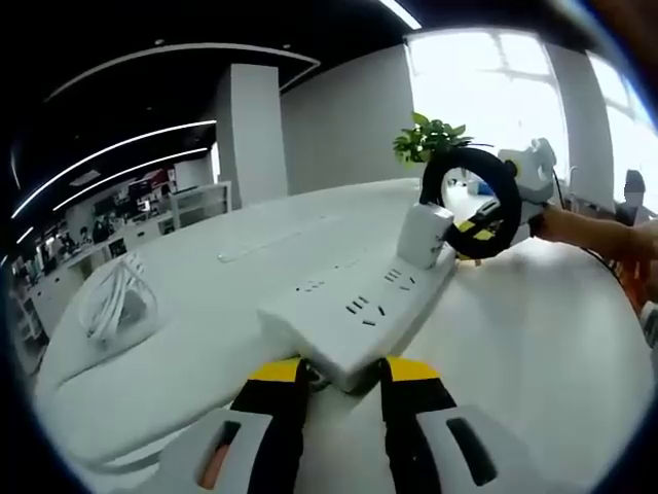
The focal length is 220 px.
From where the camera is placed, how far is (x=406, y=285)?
0.156 metres

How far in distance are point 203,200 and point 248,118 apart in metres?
1.711

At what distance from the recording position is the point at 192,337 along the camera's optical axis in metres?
0.151

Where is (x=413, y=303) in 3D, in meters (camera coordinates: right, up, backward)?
(0.052, -0.030, -0.144)

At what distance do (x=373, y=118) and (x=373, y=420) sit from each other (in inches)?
110.29

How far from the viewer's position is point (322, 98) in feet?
8.137

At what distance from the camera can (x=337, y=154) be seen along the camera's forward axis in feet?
8.891

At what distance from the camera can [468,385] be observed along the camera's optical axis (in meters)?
0.097

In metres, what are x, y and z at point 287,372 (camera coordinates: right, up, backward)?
(-0.024, -0.052, -0.090)

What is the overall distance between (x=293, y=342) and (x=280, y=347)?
23 mm

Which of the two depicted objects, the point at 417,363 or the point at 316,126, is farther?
the point at 316,126

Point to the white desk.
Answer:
[535, 340]

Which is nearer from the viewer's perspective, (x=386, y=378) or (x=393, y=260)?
(x=386, y=378)

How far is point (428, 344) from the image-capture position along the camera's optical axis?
13.5 centimetres

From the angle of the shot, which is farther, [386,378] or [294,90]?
[294,90]

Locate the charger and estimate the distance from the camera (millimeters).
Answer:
[425,235], 166 millimeters

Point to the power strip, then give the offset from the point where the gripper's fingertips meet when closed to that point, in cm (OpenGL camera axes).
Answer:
[349, 319], offset (0.8, 1.6, 0.0)

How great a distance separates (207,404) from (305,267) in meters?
0.187

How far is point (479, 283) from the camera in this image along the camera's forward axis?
19.3 cm

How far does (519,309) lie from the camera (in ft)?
0.474
